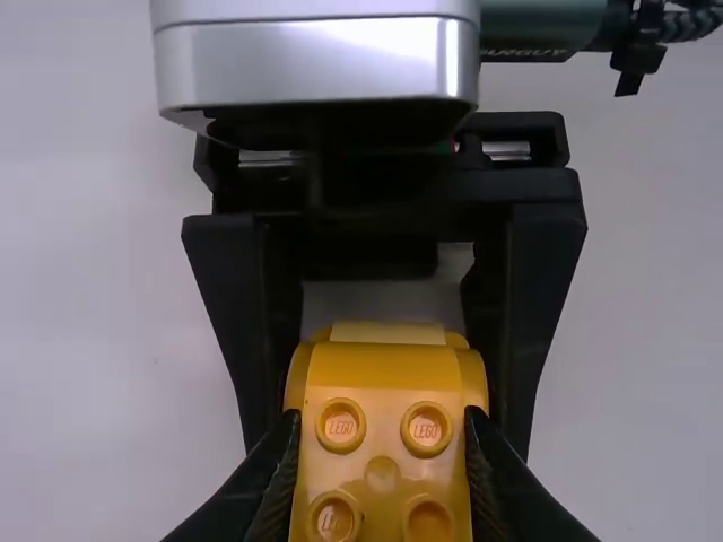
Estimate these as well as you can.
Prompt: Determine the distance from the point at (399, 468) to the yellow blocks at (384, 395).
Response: 1.4cm

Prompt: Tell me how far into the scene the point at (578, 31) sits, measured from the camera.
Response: 8.2cm

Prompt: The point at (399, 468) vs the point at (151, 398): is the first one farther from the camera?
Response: Nope

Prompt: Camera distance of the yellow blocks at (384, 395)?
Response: 9.0cm

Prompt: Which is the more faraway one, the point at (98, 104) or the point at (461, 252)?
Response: The point at (98, 104)

